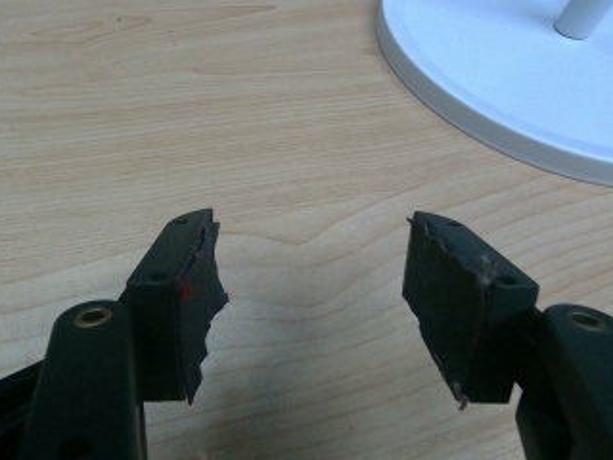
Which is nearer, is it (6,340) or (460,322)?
(460,322)

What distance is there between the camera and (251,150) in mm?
180

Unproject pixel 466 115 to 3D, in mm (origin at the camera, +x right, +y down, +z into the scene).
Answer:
(72, -52, 195)

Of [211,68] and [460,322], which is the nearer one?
[460,322]

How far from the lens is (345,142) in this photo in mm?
188

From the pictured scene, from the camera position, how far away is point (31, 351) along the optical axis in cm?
12.3

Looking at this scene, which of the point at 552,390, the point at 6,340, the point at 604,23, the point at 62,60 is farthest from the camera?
the point at 604,23

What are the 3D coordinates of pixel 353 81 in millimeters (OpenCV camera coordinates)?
(23, -75, 213)

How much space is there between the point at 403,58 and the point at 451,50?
27 mm

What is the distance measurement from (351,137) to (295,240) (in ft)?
0.204

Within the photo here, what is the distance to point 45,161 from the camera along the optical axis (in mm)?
164

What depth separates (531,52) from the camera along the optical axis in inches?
8.87

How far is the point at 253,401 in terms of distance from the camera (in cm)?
12.4

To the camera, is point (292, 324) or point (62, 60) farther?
point (62, 60)

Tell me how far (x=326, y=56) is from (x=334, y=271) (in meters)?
0.129

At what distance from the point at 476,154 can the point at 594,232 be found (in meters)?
0.056

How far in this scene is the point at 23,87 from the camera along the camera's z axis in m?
0.187

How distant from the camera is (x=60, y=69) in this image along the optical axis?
0.643ft

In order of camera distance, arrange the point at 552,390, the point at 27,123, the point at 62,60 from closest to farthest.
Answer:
1. the point at 552,390
2. the point at 27,123
3. the point at 62,60

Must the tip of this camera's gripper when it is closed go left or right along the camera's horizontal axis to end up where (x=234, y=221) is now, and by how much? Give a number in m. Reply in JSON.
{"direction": "left", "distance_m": 0.028}

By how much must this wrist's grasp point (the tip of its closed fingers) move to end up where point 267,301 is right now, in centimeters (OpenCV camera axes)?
(-1.4, 1.7, 2.8)

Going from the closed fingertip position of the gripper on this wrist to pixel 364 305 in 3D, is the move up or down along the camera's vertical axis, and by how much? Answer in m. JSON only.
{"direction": "down", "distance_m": 0.019}

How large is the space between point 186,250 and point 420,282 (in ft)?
0.177

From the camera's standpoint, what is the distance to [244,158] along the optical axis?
0.177 metres

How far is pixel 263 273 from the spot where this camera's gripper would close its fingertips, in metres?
0.038

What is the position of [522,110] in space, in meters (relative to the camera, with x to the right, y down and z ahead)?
(0.098, -0.055, 0.197)

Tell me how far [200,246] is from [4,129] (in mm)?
147
